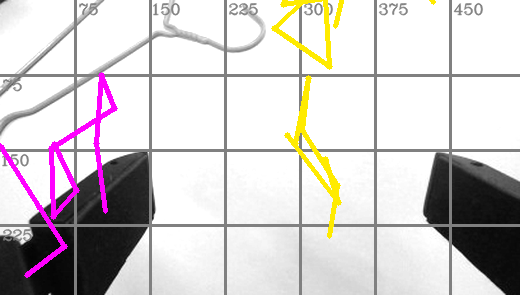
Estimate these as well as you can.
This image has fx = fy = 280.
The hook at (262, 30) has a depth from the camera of 0.25 m.
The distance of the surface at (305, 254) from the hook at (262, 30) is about 0.19 m.
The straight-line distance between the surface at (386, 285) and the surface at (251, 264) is 0.07 m.
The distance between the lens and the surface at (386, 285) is 0.15 m.
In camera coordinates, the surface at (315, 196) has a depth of 0.17 m.
